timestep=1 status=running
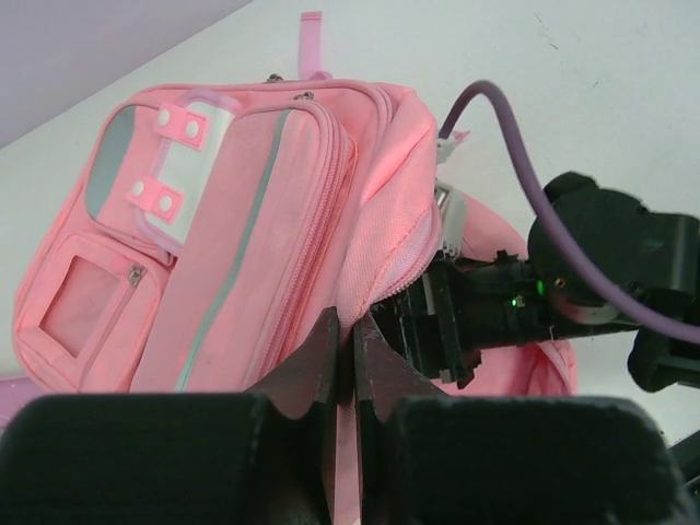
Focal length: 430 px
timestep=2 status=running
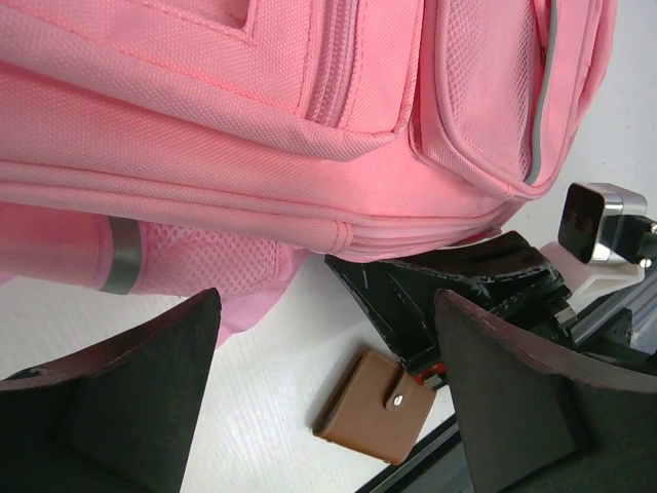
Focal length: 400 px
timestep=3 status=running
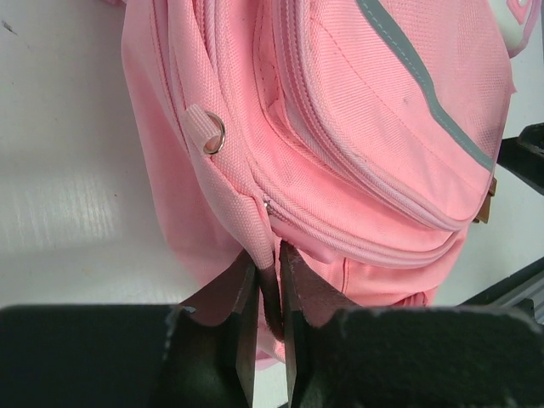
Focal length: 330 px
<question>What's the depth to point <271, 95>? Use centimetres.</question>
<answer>13.2 centimeters</answer>
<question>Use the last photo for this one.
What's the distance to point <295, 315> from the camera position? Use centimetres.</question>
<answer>6.9 centimeters</answer>
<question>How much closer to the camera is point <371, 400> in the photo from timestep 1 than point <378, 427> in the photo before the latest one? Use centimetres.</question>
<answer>26.8 centimeters</answer>
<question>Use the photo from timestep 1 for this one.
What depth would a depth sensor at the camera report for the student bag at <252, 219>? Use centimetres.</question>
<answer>19.3 centimeters</answer>
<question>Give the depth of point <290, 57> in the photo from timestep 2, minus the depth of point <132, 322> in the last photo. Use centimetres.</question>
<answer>7.4 centimeters</answer>
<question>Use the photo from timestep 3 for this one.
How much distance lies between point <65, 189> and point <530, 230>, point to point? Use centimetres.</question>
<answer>68.6 centimeters</answer>
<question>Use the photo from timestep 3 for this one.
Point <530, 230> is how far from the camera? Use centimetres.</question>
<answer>57.0 centimeters</answer>
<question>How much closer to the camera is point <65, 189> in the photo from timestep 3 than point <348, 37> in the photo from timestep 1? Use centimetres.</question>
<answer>36.0 centimeters</answer>
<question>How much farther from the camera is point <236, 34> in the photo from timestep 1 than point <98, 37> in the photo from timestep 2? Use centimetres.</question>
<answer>47.9 centimeters</answer>
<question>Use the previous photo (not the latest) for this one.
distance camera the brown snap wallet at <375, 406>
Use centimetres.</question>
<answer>33.3 centimeters</answer>
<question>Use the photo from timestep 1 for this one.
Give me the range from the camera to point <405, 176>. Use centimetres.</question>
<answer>14.0 centimeters</answer>
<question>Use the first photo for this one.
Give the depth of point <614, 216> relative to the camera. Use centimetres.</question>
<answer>19.8 centimeters</answer>
